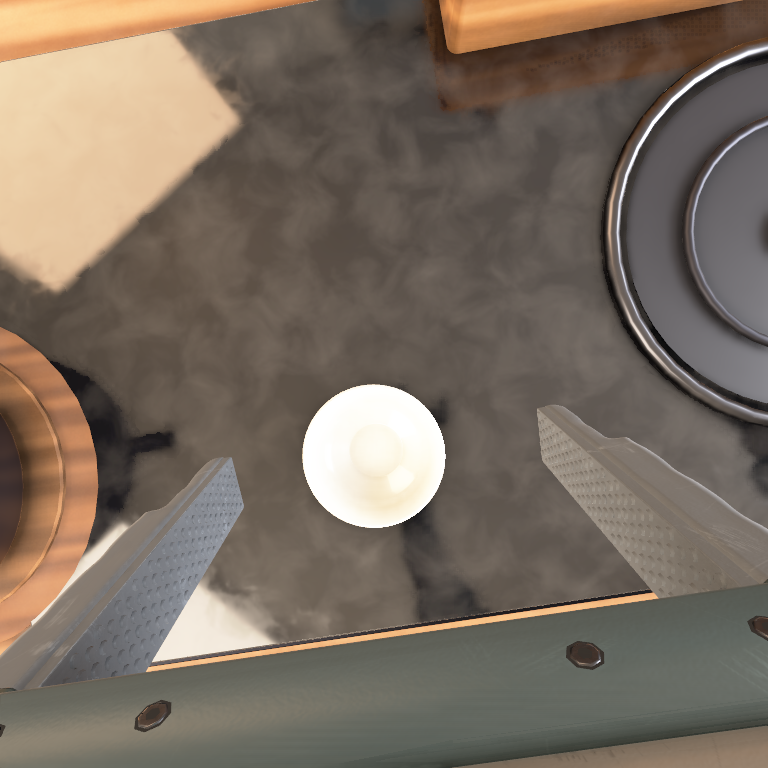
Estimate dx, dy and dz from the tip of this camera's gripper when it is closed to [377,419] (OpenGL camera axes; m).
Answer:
(-0.007, -0.002, -0.256)

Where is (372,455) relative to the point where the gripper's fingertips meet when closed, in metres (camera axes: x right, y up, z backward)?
(-0.012, -0.037, -0.258)

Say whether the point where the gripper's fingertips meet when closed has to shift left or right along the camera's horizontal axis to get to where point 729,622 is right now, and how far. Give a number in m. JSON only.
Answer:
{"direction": "right", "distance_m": 0.045}

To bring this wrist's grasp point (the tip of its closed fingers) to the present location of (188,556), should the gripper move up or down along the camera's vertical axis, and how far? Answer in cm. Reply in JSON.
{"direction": "down", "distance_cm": 2.3}

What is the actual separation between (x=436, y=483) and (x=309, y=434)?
11.8cm

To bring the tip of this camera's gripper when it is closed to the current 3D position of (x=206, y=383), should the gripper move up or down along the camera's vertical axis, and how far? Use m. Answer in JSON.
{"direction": "up", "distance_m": 0.032}

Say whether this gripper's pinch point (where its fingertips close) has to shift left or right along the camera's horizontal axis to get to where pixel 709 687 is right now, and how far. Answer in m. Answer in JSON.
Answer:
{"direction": "right", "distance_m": 0.037}

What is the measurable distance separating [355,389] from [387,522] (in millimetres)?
118

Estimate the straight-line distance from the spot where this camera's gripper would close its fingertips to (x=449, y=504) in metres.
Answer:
0.282

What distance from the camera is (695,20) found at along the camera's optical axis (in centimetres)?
46.5

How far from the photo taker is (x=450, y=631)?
0.235ft

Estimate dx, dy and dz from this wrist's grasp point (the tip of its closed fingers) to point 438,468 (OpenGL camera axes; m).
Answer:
(0.046, -0.042, -0.215)

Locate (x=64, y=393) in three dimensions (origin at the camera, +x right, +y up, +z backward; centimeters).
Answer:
(-31.8, -0.9, -48.3)

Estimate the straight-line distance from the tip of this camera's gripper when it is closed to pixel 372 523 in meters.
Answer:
0.232

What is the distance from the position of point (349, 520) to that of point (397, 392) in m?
0.118

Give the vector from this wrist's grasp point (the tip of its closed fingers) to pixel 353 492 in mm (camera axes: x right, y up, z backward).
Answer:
(-30, -70, -249)

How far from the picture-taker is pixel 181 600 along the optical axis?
0.475ft

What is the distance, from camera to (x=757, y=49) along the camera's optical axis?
1.485 ft

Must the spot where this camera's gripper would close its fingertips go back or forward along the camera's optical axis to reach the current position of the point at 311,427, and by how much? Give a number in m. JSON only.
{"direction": "forward", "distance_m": 0.216}

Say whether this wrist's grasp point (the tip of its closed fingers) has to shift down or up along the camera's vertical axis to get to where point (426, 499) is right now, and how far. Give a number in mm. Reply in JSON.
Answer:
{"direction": "down", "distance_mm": 68}
